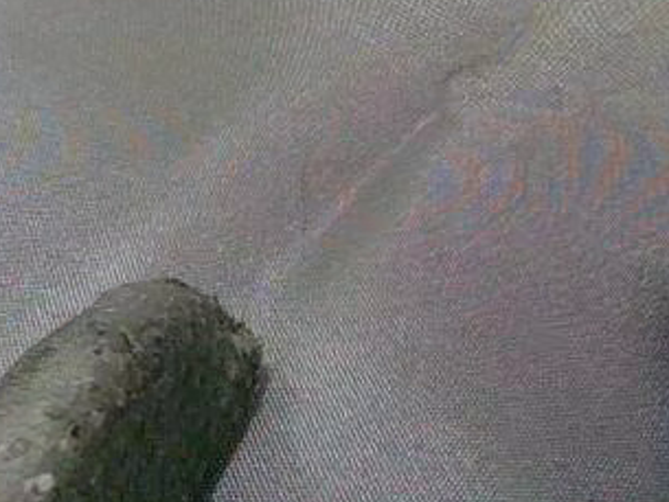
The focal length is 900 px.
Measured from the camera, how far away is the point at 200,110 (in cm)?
14.1

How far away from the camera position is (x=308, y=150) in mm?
134

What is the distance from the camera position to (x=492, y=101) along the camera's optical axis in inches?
5.47

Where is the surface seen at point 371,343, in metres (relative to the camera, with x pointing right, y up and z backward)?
(0.005, -0.012, -0.116)

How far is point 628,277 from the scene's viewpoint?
11.2cm

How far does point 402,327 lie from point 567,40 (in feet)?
0.202

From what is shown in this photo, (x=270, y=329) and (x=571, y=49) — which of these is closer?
(x=270, y=329)

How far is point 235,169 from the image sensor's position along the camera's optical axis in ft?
0.436

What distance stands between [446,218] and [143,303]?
0.051m

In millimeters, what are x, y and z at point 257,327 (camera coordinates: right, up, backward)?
(-10, -10, -118)

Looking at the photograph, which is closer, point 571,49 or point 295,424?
point 295,424

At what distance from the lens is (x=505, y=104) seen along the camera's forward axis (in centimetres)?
13.9

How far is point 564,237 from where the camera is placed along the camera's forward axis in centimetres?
11.9

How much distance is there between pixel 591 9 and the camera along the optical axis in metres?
0.149

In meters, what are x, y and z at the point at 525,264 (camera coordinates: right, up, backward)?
(0.026, -0.002, -0.119)

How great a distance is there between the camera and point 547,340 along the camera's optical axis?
109 mm

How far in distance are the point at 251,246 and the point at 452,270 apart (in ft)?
0.092

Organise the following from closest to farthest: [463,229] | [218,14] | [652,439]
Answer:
1. [652,439]
2. [463,229]
3. [218,14]

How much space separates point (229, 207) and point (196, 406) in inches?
1.65

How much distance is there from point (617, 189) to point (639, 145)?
0.012m

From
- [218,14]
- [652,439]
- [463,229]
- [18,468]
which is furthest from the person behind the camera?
[218,14]

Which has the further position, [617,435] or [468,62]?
[468,62]
